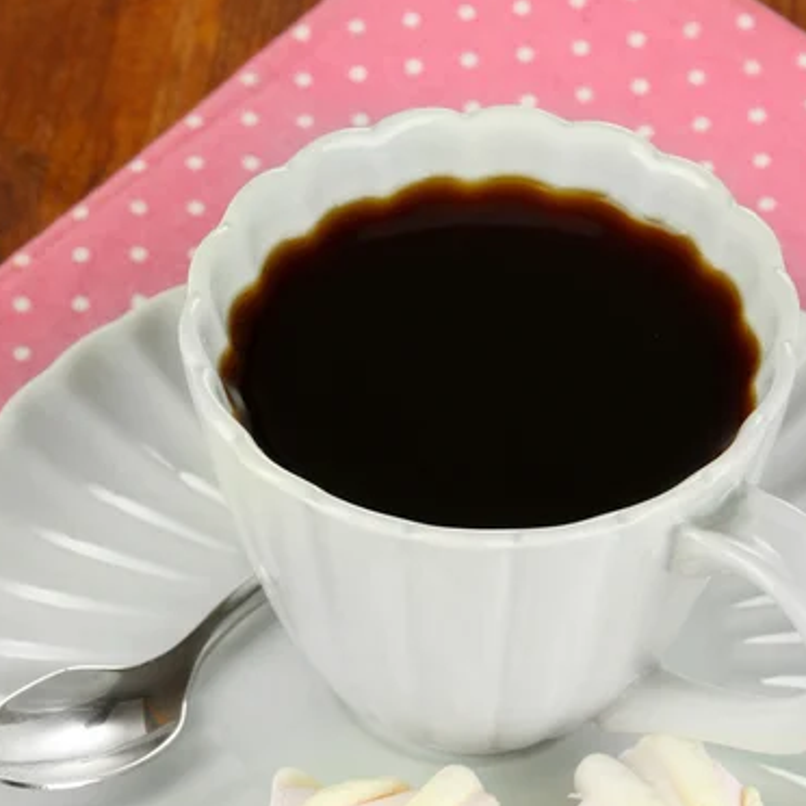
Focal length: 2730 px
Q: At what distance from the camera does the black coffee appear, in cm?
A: 35.6 cm
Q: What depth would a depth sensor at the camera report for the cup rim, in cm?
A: 32.4 cm
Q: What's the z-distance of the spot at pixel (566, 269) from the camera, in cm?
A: 36.5 cm
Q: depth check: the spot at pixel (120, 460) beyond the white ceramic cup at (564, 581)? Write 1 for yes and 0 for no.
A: 1
